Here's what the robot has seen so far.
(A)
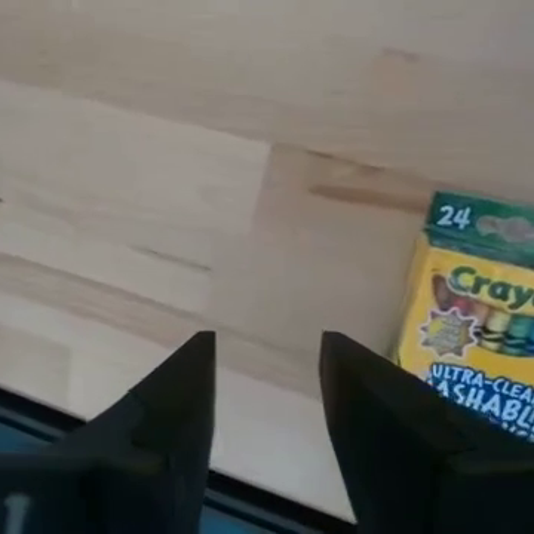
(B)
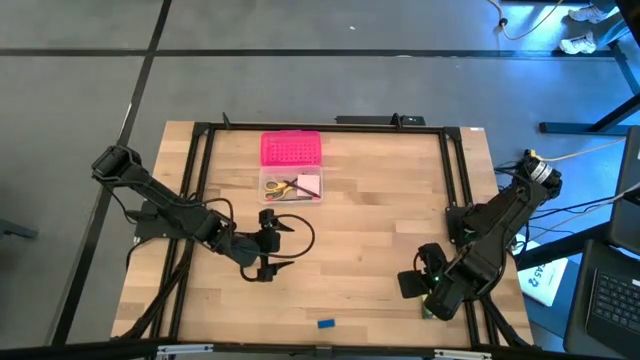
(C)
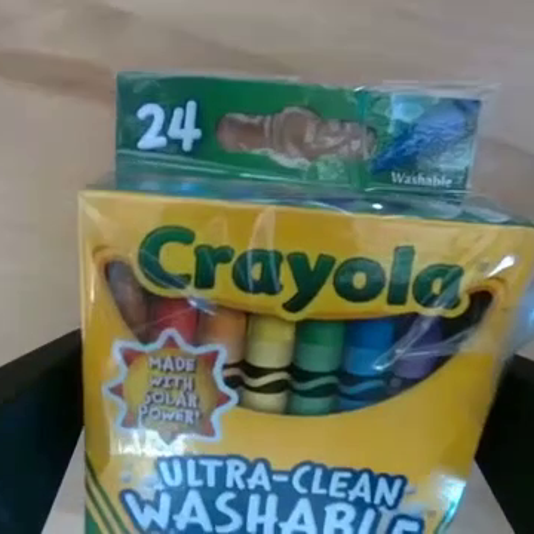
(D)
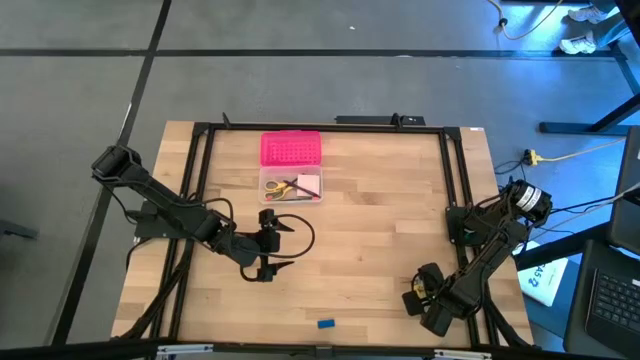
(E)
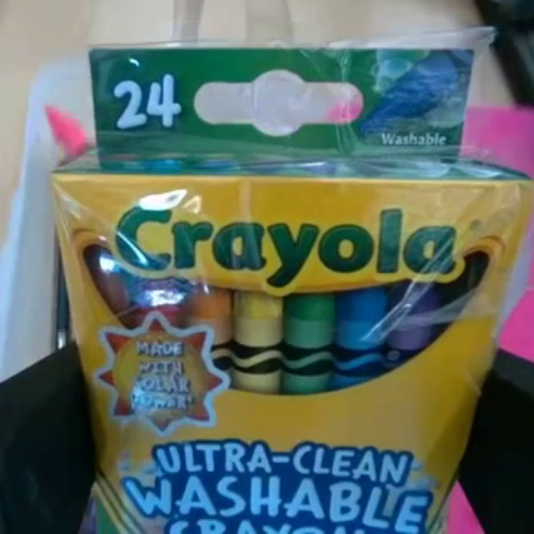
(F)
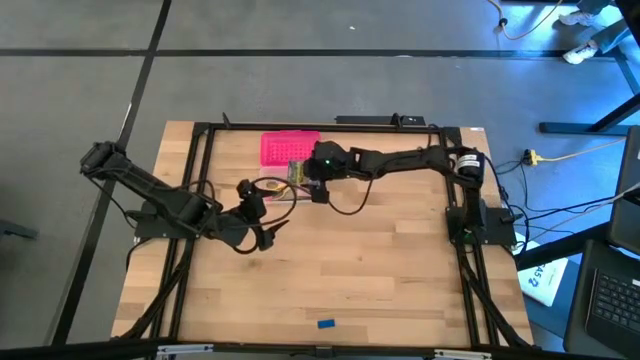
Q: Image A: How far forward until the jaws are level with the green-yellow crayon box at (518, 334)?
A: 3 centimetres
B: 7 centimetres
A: B: 7 centimetres
